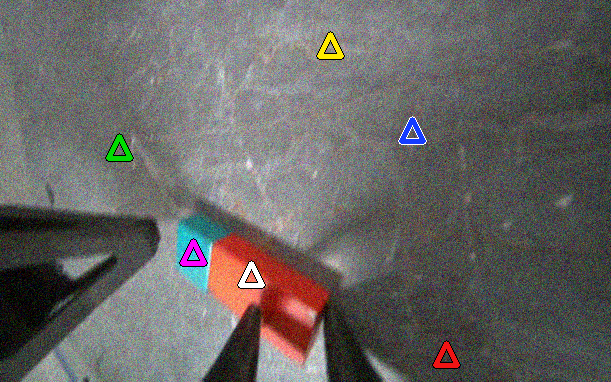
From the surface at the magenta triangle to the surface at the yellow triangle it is 112 mm.
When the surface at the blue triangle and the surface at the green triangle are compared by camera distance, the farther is the surface at the green triangle.
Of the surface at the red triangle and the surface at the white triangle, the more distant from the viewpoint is the surface at the white triangle.
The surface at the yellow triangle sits 77 mm from the camera.
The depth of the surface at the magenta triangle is 117 mm.
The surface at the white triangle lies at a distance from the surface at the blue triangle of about 83 mm.
